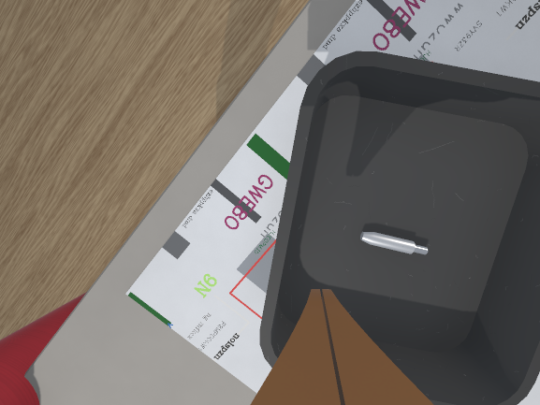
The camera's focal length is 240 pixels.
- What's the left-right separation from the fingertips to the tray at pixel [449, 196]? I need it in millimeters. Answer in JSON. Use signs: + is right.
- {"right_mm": 95}
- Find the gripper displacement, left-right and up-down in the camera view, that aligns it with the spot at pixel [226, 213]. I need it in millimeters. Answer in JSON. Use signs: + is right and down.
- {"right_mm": -65, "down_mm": -27}
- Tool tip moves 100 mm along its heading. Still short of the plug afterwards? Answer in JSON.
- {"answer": false}
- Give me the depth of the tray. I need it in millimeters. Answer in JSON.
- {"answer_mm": 166}
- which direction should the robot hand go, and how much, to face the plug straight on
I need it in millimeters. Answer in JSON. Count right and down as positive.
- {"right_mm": 54, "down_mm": -10}
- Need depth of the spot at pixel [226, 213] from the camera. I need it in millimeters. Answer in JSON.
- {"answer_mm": 177}
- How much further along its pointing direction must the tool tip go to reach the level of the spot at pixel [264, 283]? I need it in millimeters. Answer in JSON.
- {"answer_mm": 67}
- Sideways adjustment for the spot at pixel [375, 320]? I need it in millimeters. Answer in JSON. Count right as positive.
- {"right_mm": 49}
